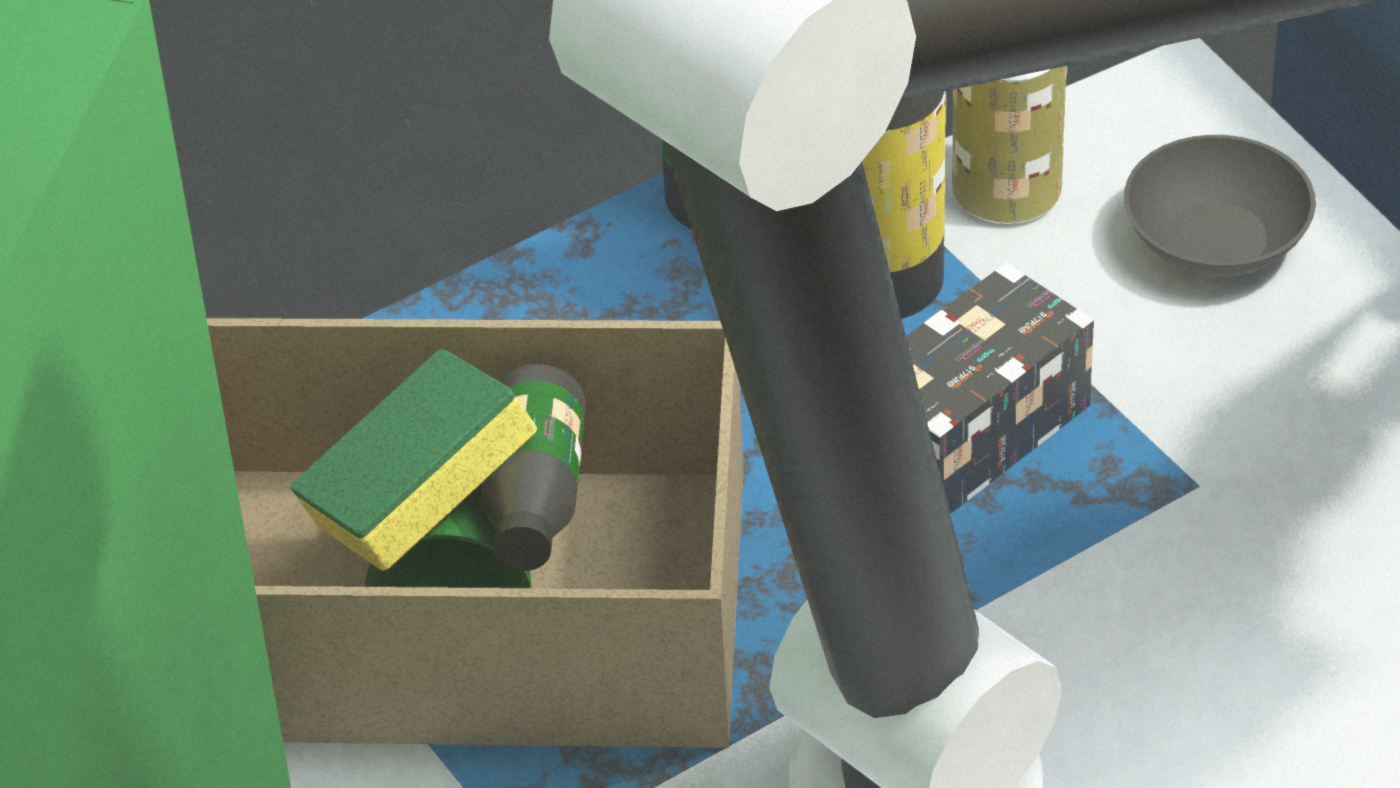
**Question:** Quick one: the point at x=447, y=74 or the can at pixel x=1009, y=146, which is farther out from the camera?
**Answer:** the point at x=447, y=74

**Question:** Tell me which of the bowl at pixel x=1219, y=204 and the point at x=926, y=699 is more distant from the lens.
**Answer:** the bowl at pixel x=1219, y=204

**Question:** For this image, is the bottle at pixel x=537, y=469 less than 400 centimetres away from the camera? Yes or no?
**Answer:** yes

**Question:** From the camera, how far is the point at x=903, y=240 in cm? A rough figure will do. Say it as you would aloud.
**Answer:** two hundred twenty-eight centimetres

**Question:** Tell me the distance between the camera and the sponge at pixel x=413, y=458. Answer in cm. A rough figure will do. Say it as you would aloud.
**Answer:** two hundred eight centimetres

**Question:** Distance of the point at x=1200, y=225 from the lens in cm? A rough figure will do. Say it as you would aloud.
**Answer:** two hundred thirty-seven centimetres

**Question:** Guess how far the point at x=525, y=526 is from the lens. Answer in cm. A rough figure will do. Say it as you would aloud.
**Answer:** two hundred six centimetres

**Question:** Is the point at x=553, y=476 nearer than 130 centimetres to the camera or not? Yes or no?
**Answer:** no

